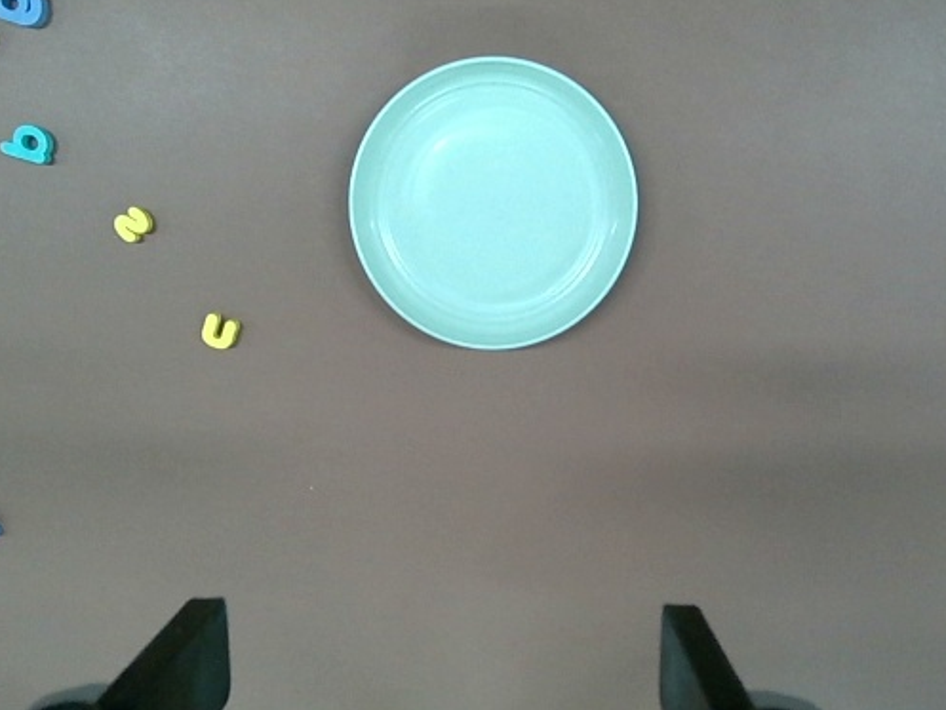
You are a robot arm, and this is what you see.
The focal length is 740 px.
How far sideways must you move the gripper to be aligned with the green plate near (x=495, y=202)? Answer: 0.5 inches to the right
Tell me the along-axis distance from the gripper's tips to the green plate near (x=495, y=202). Answer: 15.0 inches
